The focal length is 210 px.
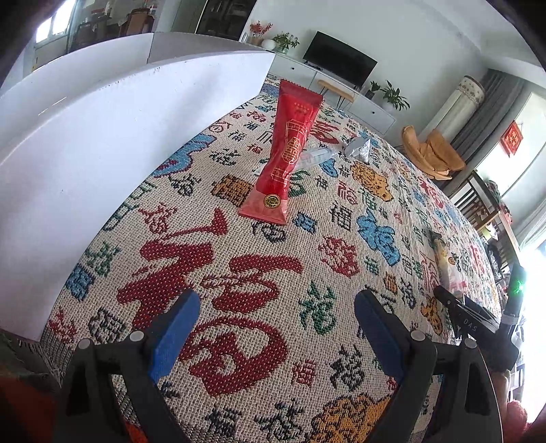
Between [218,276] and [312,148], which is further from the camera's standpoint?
[312,148]

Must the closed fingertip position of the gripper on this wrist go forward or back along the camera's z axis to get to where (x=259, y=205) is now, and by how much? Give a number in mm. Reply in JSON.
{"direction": "forward", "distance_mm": 44}

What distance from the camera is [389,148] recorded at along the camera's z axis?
0.506 m

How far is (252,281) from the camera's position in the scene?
148 mm

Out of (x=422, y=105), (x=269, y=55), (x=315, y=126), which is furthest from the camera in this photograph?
(x=422, y=105)

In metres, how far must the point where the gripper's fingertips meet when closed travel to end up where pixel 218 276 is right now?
0.041

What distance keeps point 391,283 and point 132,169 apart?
0.271 meters

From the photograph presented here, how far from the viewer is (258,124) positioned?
282 millimetres

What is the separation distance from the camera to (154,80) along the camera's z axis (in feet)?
0.300

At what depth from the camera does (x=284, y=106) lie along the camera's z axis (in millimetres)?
138

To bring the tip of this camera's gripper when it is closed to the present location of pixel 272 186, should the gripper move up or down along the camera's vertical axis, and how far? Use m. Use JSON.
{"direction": "up", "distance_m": 0.073}

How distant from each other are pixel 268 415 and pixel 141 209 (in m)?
0.175

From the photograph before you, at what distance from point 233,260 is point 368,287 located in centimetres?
13.1

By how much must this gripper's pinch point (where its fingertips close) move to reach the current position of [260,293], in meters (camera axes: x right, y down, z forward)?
(-0.011, 0.007, 0.014)

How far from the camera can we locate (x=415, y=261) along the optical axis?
0.246 m

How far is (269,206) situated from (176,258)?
8.6 centimetres

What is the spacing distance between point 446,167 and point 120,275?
8.417 feet

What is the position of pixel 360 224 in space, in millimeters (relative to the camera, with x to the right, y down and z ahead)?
(101, -13, 238)

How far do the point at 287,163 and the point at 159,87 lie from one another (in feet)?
0.375

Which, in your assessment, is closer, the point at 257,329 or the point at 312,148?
the point at 257,329

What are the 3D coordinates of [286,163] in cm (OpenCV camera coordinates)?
(0.8, -5.4, 15.4)

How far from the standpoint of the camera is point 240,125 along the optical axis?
0.263 metres

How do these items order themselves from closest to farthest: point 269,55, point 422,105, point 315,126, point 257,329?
point 257,329 < point 269,55 < point 315,126 < point 422,105

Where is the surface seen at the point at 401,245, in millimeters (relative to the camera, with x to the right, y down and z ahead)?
(171, 15, 251)

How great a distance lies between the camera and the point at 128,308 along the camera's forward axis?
102 millimetres

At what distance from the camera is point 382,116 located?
2.175 metres

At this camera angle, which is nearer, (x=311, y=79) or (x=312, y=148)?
(x=312, y=148)
